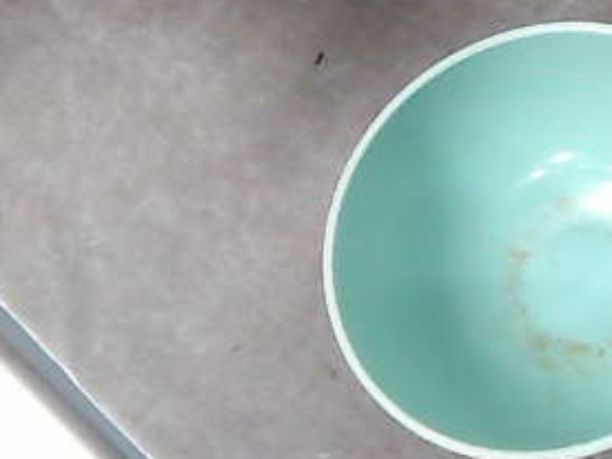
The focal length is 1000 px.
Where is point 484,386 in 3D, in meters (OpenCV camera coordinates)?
(0.052, 0.046, 0.287)

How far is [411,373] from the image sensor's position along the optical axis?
276mm

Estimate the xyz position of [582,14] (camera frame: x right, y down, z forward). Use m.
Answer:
(0.092, -0.072, 0.330)

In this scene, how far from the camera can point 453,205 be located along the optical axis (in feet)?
1.02

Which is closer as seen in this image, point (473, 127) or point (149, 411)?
point (473, 127)

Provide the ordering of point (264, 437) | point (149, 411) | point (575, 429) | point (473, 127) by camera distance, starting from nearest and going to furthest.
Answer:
point (575, 429) < point (473, 127) < point (264, 437) < point (149, 411)

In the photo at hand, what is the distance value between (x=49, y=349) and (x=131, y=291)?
0.134ft

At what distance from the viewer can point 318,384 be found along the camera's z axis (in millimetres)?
334

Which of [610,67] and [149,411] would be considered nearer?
[610,67]

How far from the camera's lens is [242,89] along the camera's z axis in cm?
39.1

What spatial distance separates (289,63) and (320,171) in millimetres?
49

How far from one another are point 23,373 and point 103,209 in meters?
0.07

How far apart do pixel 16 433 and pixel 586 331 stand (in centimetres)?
22.1

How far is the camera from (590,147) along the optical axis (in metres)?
0.30

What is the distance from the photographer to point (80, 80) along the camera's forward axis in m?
0.43

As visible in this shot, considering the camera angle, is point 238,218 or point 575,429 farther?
point 238,218

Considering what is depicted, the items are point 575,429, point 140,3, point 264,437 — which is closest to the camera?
point 575,429

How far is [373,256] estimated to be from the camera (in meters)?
0.29

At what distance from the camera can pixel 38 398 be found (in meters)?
0.39

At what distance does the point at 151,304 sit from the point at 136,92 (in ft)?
0.31

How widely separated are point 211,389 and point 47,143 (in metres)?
0.14

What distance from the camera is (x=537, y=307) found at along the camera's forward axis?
305 mm

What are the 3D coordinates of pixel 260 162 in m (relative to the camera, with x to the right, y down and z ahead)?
(-0.017, -0.025, 0.375)
